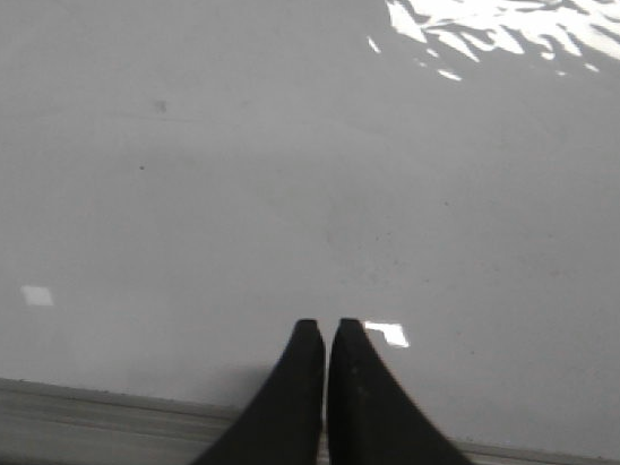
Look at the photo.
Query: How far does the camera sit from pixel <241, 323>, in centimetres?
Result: 14.9 centimeters
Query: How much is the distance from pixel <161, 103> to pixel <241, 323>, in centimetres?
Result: 6.3 centimeters
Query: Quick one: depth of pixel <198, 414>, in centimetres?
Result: 14.7 centimeters
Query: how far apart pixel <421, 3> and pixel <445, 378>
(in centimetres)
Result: 10.2 centimeters
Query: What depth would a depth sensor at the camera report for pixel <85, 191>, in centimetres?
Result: 15.2 centimeters
